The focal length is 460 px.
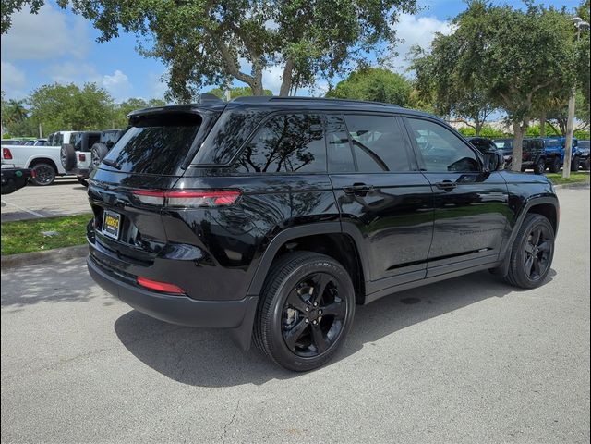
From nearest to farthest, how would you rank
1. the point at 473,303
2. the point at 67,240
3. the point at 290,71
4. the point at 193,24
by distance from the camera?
the point at 473,303
the point at 67,240
the point at 193,24
the point at 290,71

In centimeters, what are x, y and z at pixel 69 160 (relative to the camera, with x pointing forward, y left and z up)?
(731, 357, 97)

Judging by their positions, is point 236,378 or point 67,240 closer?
point 236,378

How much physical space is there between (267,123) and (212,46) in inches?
404

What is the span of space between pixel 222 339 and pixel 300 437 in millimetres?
1360

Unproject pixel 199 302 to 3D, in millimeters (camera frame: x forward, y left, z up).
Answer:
(2781, 581, -486)

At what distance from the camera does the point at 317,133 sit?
336cm

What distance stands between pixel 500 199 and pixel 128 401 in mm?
3704

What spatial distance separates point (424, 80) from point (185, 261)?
55.4 feet

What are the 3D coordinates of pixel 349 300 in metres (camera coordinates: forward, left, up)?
(3.40, -0.40, -0.57)

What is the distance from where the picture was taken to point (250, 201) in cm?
283

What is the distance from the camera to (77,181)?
18.2 m

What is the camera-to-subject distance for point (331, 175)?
3.30 m

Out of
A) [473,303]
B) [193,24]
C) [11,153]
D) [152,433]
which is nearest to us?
[152,433]

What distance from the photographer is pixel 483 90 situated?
15766 mm

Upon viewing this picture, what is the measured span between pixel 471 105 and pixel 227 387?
1932cm

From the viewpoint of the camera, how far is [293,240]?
3.16 meters

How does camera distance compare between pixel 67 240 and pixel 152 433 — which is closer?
pixel 152 433

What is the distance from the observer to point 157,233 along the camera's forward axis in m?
2.80

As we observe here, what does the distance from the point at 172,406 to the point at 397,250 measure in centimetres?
199

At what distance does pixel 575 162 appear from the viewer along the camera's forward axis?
81.1 ft

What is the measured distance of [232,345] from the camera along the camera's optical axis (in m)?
3.60

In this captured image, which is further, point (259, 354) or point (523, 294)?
point (523, 294)
